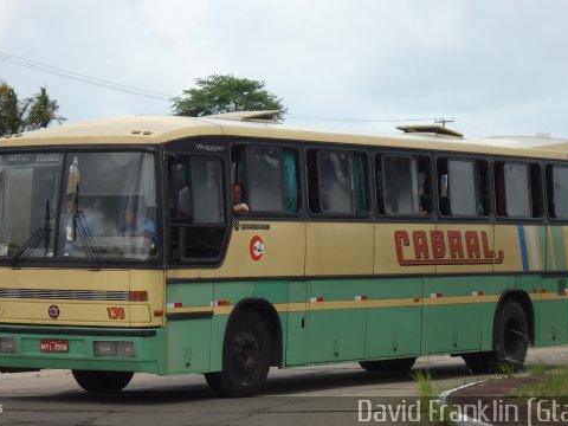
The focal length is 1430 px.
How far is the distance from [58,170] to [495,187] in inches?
330

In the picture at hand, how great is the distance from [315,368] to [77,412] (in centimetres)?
956

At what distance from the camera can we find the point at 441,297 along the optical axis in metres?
21.2

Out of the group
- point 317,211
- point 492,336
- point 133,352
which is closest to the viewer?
point 133,352

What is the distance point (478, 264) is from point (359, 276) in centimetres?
322

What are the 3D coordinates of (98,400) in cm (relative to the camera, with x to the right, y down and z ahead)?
(-218, 221, 1688)

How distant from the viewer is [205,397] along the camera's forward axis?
17.5 meters

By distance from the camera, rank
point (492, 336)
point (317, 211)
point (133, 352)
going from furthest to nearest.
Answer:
point (492, 336) > point (317, 211) > point (133, 352)

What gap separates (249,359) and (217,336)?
0.77 m

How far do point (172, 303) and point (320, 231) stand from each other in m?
3.16

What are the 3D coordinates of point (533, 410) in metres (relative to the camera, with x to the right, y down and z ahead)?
(2.46, 1.95, 14.11)

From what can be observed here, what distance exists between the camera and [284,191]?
18.2 m

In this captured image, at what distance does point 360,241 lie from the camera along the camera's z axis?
1945cm

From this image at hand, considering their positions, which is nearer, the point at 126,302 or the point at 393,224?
the point at 126,302

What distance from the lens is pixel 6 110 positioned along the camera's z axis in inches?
2832

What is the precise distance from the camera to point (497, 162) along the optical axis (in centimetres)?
2269

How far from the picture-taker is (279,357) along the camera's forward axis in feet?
59.0

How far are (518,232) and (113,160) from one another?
340 inches

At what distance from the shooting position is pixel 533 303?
76.2 feet

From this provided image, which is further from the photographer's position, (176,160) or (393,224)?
(393,224)

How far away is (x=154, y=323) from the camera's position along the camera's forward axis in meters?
15.9

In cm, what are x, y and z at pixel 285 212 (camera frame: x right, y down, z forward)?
(2, -1, 1817)

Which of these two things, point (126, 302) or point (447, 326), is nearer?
point (126, 302)
